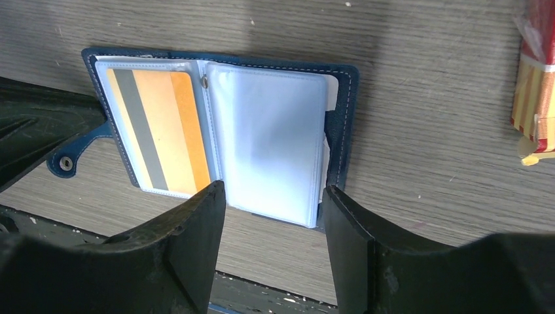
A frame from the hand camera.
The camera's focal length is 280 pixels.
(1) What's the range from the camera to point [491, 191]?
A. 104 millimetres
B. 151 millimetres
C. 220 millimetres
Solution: B.
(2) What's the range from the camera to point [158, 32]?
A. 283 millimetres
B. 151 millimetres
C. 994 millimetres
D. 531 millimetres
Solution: B.
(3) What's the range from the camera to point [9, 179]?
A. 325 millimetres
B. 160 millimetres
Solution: B.
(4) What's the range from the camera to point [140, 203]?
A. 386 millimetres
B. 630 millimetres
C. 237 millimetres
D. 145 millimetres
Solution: C.
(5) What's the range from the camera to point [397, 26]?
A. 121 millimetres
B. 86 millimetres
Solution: A.
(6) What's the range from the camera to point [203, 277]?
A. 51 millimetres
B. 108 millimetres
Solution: B.
